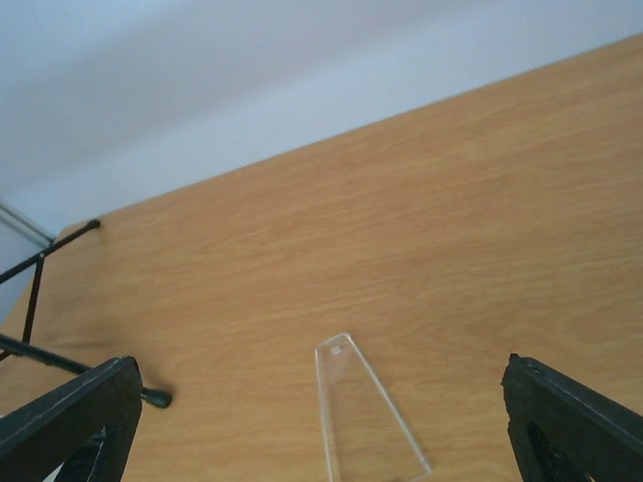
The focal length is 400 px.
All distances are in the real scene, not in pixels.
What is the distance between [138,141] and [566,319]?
2.190 ft

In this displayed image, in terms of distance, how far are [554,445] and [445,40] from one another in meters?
0.546

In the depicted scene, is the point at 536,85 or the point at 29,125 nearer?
the point at 536,85

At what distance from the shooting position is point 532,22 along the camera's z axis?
0.493m

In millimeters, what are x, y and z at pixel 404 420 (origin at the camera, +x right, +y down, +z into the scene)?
(71, 152, 327)

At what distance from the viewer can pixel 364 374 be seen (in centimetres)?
36.7

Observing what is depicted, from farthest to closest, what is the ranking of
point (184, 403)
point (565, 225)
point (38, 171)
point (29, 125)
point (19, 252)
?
point (19, 252) > point (38, 171) > point (29, 125) > point (184, 403) > point (565, 225)

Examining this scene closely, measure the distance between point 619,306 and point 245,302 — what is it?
376 millimetres

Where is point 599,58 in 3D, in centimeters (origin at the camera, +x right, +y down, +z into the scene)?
(35.0, -22.4, 48.7)

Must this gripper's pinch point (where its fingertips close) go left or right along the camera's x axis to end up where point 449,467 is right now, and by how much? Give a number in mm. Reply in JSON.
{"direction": "right", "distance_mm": 97}

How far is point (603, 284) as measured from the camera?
1.065 ft

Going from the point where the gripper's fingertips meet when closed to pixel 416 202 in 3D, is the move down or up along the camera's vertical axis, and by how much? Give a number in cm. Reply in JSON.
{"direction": "up", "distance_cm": 7.6}

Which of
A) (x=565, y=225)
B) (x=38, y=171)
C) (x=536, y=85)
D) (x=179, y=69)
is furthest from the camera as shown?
(x=38, y=171)

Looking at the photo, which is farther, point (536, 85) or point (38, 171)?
point (38, 171)

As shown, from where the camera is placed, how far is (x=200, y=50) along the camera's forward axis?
0.550m

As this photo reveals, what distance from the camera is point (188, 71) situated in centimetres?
57.4

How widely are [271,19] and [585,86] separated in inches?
15.62

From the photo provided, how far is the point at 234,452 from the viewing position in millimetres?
375

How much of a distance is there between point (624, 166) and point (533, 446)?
41.0cm

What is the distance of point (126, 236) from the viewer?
0.727 meters

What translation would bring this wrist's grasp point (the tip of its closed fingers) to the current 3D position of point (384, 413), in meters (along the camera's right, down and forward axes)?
(0.056, 0.117, 0.242)

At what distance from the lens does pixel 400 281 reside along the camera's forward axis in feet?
1.351

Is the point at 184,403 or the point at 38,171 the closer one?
the point at 184,403

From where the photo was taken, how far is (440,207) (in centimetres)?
44.9

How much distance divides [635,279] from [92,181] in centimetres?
83.3

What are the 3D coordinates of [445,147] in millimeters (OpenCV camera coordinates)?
(163, -117, 507)

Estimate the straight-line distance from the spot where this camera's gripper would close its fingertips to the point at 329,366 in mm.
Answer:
307
